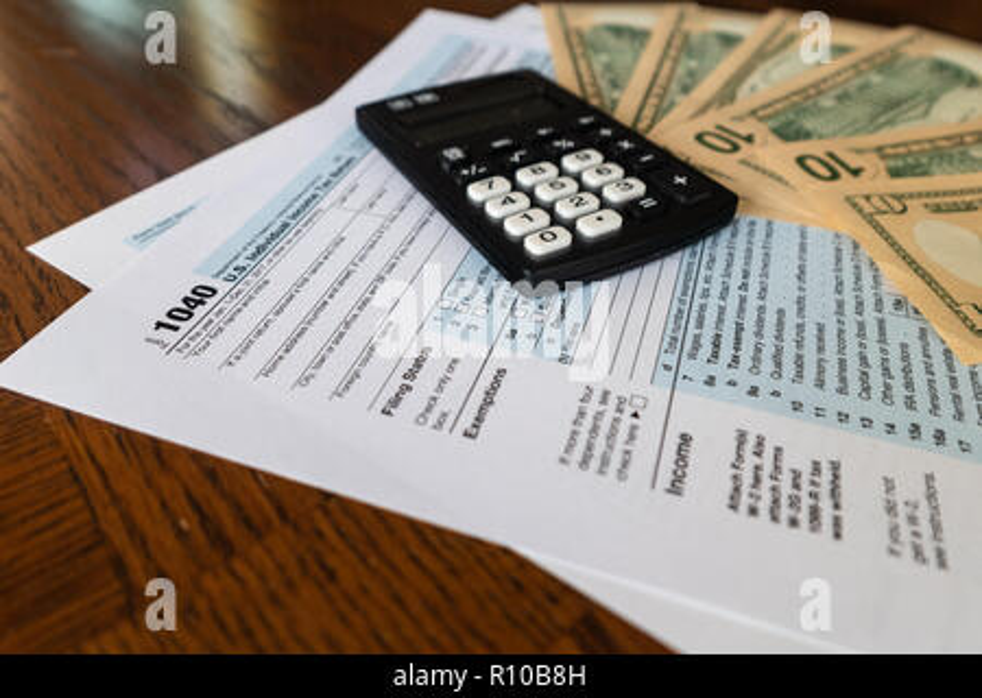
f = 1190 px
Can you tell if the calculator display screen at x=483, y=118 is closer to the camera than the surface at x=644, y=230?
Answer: No
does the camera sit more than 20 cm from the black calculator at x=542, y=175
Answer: Yes
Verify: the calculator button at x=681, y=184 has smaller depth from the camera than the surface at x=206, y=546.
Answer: No
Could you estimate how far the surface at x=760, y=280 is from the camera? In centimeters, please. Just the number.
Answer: 32.4
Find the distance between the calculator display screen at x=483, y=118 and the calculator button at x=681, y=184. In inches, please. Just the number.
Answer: 2.8
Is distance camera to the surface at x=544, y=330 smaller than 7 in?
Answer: No
